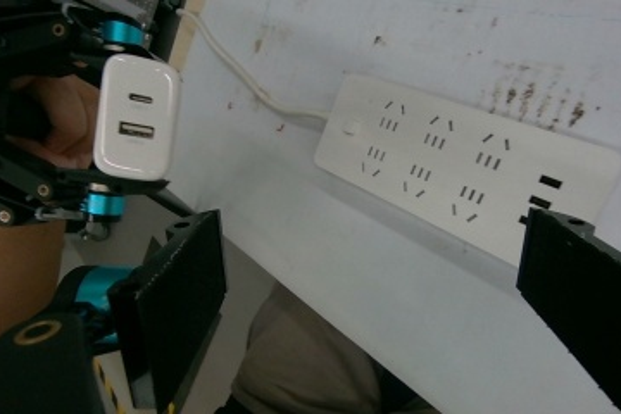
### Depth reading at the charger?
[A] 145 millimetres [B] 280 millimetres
A

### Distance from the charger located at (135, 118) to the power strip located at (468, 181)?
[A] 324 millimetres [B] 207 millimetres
B

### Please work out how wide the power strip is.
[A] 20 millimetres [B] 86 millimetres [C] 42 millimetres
B

